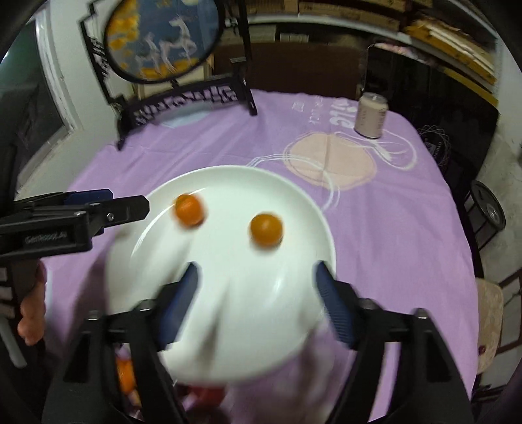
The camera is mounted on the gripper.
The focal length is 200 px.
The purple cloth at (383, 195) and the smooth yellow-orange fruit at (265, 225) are 7.5 inches apart.
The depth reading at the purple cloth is 10.0 inches.
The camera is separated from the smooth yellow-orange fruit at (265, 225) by 7.8 inches.
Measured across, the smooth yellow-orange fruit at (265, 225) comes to 1.3 inches.
